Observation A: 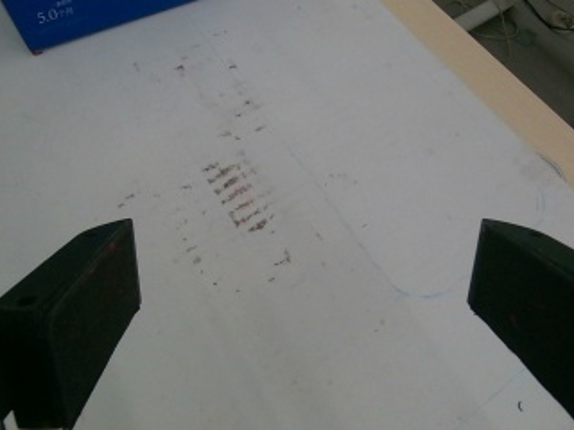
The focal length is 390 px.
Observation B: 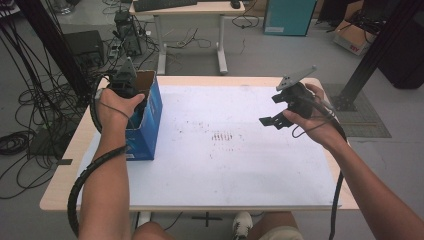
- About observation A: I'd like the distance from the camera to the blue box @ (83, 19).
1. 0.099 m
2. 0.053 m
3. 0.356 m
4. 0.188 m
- 3
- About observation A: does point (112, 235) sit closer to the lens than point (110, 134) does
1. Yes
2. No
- 1
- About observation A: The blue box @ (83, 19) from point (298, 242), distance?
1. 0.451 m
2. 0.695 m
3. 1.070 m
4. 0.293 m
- 4
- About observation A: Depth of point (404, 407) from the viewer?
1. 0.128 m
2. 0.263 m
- 2
